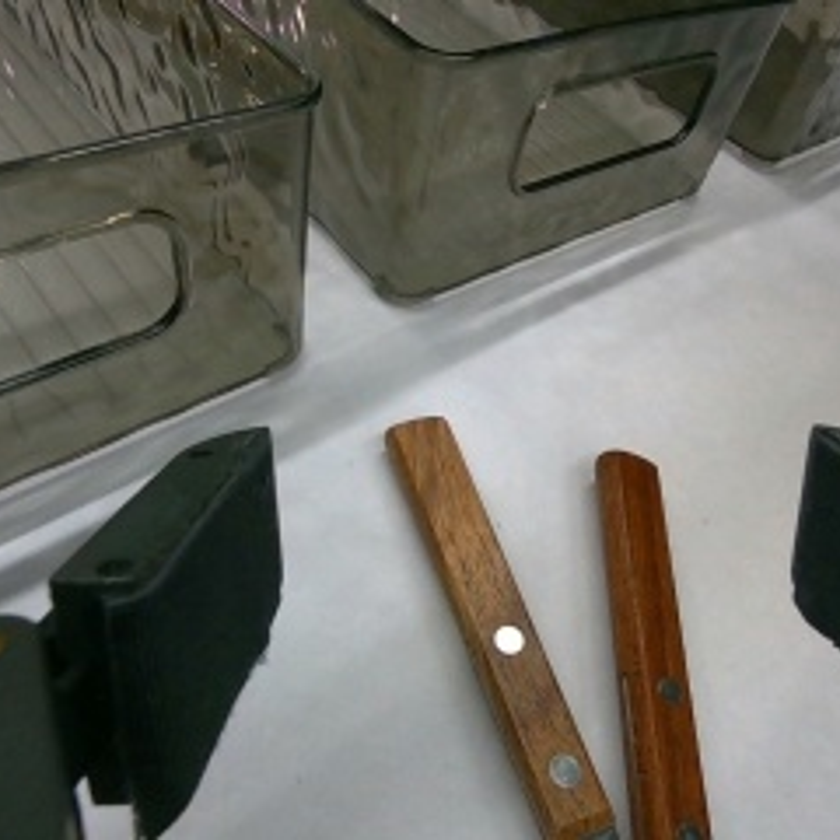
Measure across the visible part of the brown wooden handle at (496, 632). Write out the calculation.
Physical span ≈ 1.4 cm
Edges: (465, 646), (530, 619)
Span in pixels = √((530 - 465)² + (646 - 619)²) = 70 px
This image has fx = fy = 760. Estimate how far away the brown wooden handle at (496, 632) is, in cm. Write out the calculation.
Depth = focal length × physical span / span in pixels = 760 × 1.4 / 70 = 15.2 cm
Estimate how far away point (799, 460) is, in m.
0.22
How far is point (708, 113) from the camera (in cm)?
25.6
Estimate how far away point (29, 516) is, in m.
0.16
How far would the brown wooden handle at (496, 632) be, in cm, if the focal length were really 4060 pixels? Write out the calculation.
Depth = focal length × physical span / span in pixels = 4060 × 1.4 / 70 = 81.2 cm
